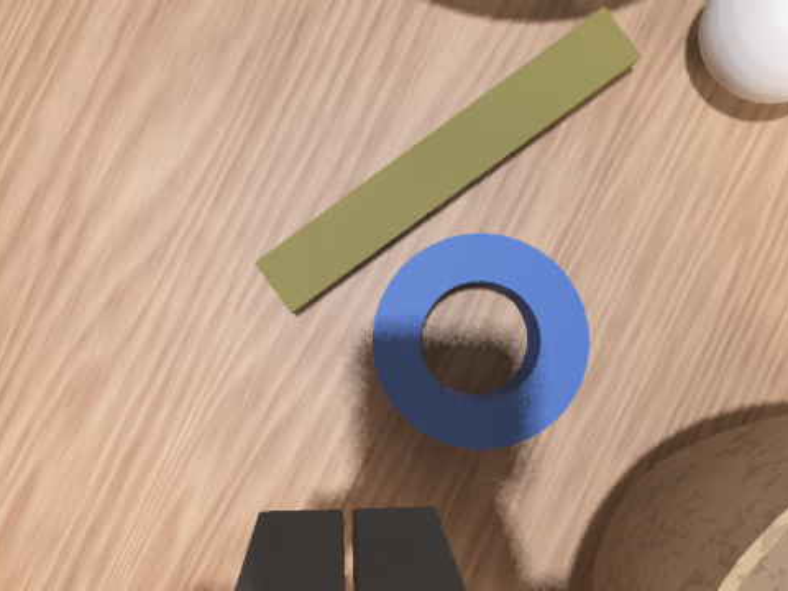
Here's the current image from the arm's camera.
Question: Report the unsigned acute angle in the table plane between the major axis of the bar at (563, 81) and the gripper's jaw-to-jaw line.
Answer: 35 deg

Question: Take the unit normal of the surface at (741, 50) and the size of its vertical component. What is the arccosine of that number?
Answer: 63 deg

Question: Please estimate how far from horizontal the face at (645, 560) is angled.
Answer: 82 deg

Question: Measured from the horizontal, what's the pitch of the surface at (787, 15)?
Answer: 24 deg

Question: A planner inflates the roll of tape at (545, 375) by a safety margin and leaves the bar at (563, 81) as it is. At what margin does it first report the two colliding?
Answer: 0.3in

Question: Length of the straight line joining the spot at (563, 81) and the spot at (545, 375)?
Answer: 3.2in

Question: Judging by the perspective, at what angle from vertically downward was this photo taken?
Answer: 2 deg

